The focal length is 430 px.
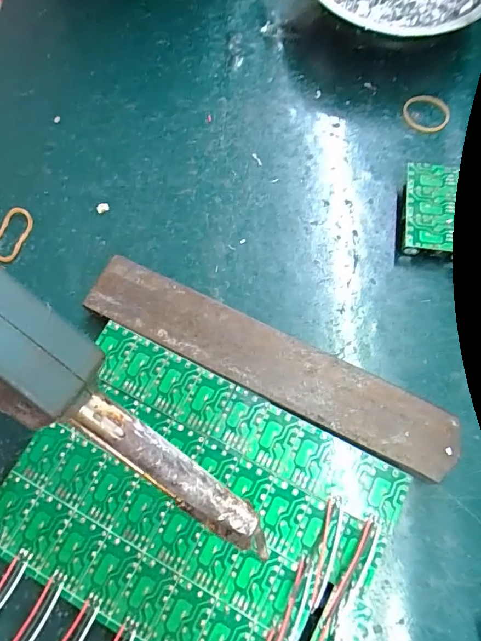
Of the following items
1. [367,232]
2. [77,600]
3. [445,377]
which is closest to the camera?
[77,600]

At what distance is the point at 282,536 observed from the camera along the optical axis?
196 mm

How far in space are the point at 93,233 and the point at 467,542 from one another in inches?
10.23

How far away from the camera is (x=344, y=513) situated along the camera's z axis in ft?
0.649

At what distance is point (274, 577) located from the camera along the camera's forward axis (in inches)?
7.50

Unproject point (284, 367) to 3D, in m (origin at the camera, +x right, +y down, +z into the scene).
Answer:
(0.022, 0.024, 0.219)

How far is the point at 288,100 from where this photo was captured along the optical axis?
291mm

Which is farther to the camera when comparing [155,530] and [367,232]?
[367,232]

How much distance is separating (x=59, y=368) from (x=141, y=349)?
9.8 centimetres

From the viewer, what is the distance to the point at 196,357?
222mm

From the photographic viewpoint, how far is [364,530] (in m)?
0.195

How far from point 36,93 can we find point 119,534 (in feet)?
0.964

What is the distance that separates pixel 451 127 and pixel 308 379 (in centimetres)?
19.3

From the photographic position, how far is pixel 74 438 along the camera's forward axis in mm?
212

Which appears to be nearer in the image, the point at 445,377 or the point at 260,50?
the point at 445,377

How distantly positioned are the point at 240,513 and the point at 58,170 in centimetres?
23.8

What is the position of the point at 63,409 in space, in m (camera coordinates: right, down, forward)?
(-0.051, 0.026, 0.125)

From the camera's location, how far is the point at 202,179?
274mm

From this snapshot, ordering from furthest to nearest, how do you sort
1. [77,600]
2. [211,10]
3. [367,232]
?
[211,10], [367,232], [77,600]

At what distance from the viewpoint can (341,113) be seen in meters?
0.287

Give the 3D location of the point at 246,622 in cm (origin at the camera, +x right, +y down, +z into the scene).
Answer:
(0.3, 12.9, 18.5)

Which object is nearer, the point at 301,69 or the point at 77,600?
the point at 77,600

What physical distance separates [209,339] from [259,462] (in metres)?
0.066
